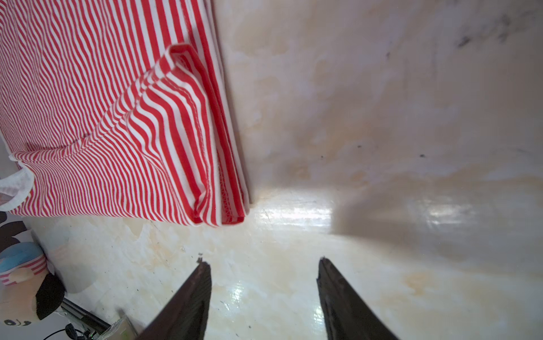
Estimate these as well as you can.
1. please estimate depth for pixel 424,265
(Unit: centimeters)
It's 9.3 cm away.
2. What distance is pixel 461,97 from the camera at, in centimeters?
I'd say 7.2 cm.
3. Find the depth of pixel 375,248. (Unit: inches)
That's 4.0 in.
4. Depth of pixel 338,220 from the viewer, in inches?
Estimated at 4.2 in.
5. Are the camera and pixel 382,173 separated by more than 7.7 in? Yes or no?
No.
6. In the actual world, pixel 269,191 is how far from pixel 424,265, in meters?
About 0.086 m.
